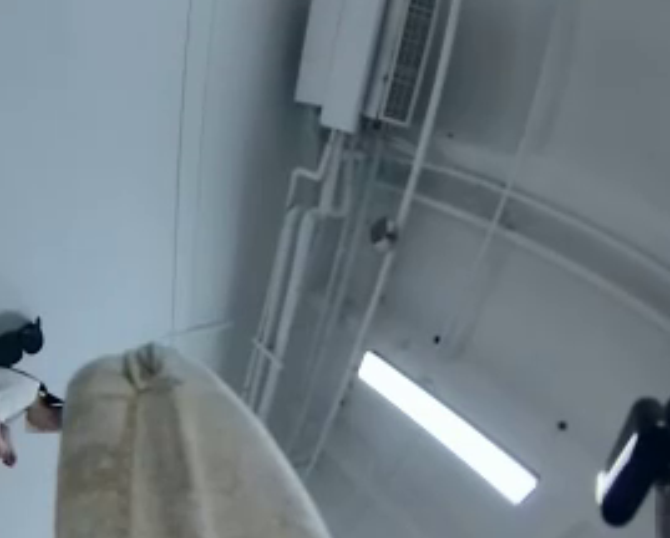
farther from camera: the point at (332, 457) than the point at (31, 217)?
yes

3 meters — is the point at (145, 105) closer than that to the camera?
yes

Could you estimate how far the point at (519, 242) is from the camera in m?
2.18 meters

